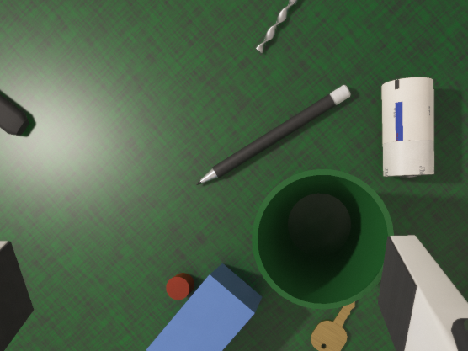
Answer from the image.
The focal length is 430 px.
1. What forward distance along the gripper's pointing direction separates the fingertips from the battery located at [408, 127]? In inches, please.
6.4 in ahead.
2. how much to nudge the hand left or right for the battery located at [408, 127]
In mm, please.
Around 110 mm right.
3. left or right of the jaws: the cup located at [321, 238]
That's right.
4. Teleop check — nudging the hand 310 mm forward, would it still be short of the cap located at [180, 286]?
no
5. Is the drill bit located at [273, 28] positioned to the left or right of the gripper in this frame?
The answer is right.
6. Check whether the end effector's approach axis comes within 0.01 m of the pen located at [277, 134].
no
